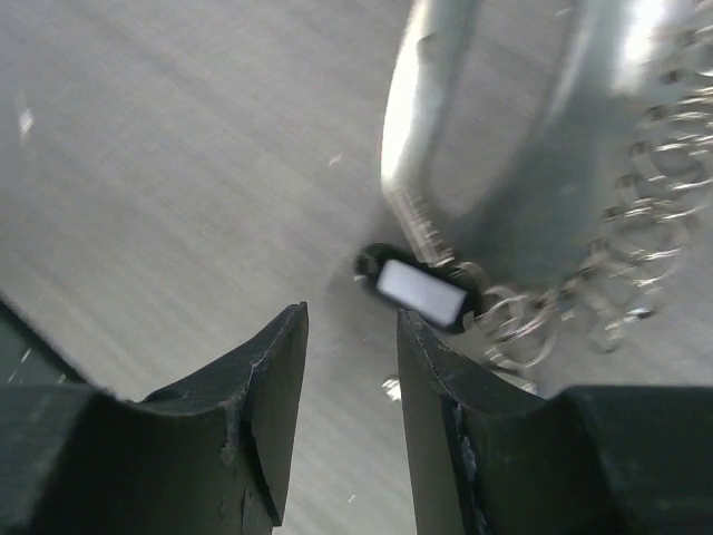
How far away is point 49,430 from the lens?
0.03 metres

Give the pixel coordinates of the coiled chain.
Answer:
(652, 251)

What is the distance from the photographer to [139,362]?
21.7 cm

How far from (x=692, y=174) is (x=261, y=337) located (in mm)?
131

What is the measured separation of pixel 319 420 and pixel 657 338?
13.0 cm

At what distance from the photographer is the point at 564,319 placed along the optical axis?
0.14 meters

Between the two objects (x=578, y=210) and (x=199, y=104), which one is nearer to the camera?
(x=578, y=210)

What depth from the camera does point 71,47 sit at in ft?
0.64

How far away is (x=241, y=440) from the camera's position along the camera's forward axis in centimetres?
6.8

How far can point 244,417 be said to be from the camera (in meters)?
0.07

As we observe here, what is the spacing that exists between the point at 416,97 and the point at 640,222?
0.267 feet

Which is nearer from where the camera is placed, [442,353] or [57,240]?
[442,353]

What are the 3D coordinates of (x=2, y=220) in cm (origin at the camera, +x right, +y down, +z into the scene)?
(-19.2, -2.5, 23.3)

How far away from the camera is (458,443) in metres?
0.06

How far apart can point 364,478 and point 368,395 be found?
0.04 meters

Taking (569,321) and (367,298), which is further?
(367,298)

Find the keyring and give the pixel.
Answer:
(429, 100)

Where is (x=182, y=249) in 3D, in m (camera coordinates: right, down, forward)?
(-0.079, -0.008, 0.195)

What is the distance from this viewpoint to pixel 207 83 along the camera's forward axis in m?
0.17
